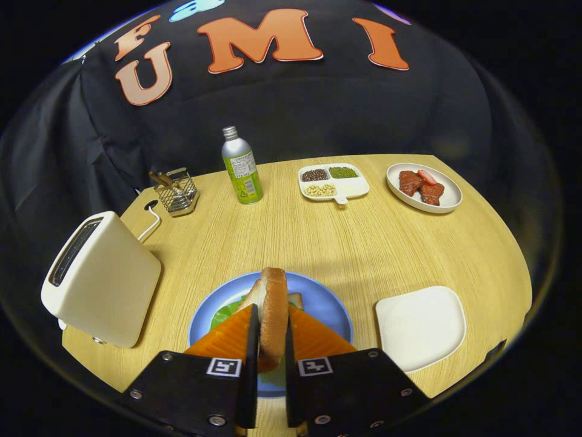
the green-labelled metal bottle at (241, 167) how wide approx. 6.2 centimeters
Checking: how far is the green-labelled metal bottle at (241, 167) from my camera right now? approx. 38.4 centimeters
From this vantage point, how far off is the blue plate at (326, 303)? approx. 23.0 centimeters
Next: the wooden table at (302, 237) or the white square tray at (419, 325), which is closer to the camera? the white square tray
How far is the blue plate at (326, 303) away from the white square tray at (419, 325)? approx. 14.3 centimeters
